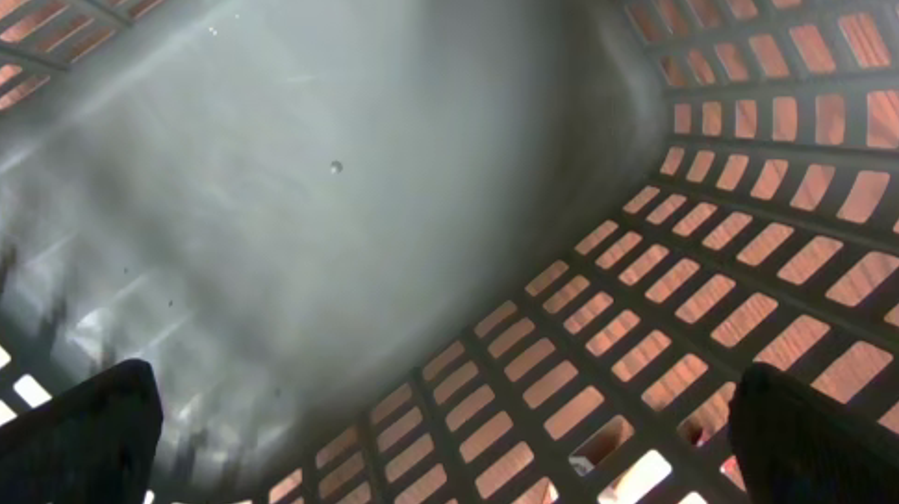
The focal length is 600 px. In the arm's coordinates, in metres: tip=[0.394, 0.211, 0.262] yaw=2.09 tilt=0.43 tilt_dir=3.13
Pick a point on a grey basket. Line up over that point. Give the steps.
Grey basket: pixel (812, 249)
Where the gripper would land: (342, 211)
Gap right in the image ≈ 0.167 m
Gap up in the image ≈ -0.002 m
Image right, in the arm's axes = (cos(yaw), sin(yaw)) = (cos(2.09), sin(2.09)) = (-0.496, 0.868)
Image up, in the arm's axes = (-sin(yaw), cos(yaw)) = (-0.868, -0.496)
Move = gap right · image right + gap up · image up = 0.167 · (-0.496, 0.868) + (-0.002) · (-0.868, -0.496) = (-0.081, 0.146) m
New position = tip + move = (0.394, 0.211) + (-0.081, 0.146) = (0.313, 0.357) m
Distance to move = √((-0.081)² + 0.146²) = 0.167 m
Lined up before moving (within 0.02 m)? 0.167 ≥ 0.02, so no
